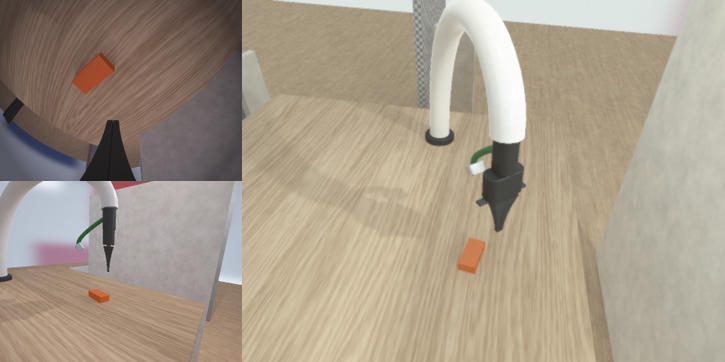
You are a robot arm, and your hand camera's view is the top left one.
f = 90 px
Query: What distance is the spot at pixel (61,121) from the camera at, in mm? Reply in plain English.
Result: From the viewpoint of this photo, the spot at pixel (61,121) is 266 mm away.
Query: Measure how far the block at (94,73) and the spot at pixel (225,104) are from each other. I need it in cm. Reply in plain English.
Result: The real-world distance between the block at (94,73) and the spot at pixel (225,104) is approximately 57.4 cm.
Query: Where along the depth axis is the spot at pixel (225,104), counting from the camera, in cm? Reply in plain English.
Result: Measured from the camera, the spot at pixel (225,104) is 24.7 cm away.
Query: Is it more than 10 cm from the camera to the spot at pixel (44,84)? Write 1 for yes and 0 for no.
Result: 1
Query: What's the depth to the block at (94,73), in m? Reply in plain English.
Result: Measured from the camera, the block at (94,73) is 0.147 m away.
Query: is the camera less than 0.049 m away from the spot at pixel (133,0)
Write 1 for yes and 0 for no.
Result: 0
